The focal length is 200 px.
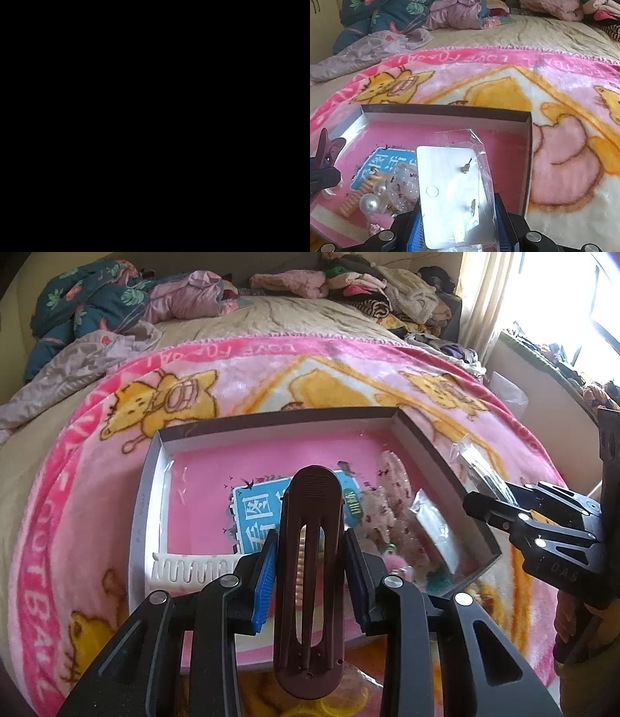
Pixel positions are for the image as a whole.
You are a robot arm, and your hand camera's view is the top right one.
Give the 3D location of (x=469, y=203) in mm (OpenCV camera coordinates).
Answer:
(2, 40, 98)

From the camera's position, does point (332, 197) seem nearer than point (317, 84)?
Yes

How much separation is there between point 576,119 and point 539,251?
0.908 feet

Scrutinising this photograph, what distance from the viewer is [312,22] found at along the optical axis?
5.547 ft

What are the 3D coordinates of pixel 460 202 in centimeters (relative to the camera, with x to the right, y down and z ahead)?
(-0.2, 3.9, 9.9)

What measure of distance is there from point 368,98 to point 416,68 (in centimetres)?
16.4

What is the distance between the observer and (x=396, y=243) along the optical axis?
0.069m

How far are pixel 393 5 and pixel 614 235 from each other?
1.349 metres

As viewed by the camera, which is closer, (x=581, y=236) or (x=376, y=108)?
(x=581, y=236)

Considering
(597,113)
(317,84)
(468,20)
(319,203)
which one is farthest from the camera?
(468,20)

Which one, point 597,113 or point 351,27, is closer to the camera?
point 597,113

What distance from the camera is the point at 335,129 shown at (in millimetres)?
286

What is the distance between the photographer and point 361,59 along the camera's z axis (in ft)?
2.400

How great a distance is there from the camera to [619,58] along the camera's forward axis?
0.557 metres

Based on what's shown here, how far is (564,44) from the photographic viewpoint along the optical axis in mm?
674

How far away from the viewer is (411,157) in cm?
25.8

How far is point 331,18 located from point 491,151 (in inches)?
116.28

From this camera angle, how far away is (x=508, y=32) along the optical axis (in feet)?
2.888

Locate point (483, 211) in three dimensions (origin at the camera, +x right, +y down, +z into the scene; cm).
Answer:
(1.0, 4.4, 9.7)

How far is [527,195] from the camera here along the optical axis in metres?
0.157

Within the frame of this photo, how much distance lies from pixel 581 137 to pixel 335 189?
361 millimetres

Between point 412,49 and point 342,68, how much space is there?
13.36 inches

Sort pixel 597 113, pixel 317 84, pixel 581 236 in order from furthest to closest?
pixel 317 84 → pixel 597 113 → pixel 581 236
